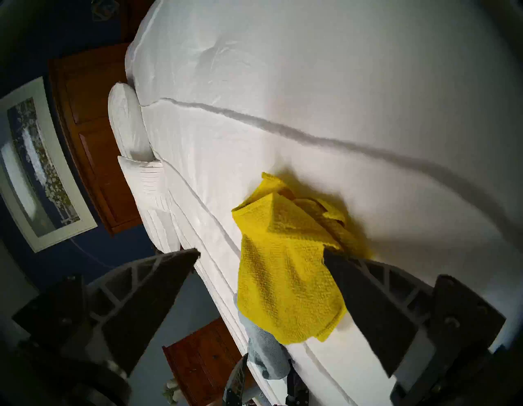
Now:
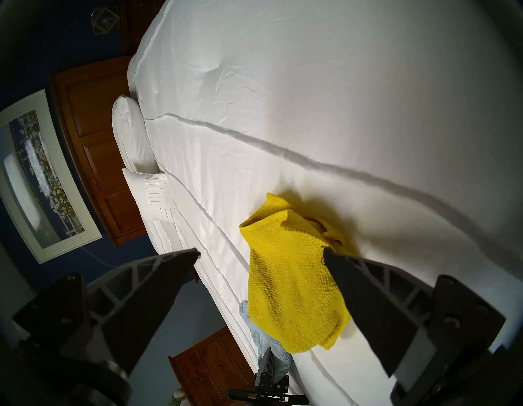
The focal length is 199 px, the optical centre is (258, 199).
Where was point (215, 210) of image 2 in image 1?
[210, 198]
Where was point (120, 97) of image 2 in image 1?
[117, 84]
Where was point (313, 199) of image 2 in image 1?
[310, 176]
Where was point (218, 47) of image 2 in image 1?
[214, 24]
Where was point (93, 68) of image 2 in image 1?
[91, 55]
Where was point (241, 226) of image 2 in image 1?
[233, 210]
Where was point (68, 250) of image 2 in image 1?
[63, 239]
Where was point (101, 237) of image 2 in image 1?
[96, 225]
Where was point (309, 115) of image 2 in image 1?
[307, 85]
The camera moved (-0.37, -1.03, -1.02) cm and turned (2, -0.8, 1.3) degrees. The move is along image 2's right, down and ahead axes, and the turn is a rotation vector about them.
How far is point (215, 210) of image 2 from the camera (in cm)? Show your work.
Match in image 1: (210, 198)
Lens distortion: small
With the camera's turn undone = (210, 198) rotated by (-2, 0.8, -1.3) degrees = (213, 206)
Shift in y = 206 - 210 = -4 px, too small to triangulate
Estimated depth ≈ 39.3 cm
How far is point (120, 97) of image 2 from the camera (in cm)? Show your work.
Match in image 1: (117, 84)
Lens distortion: too large to triangulate
Estimated depth ≈ 89.2 cm
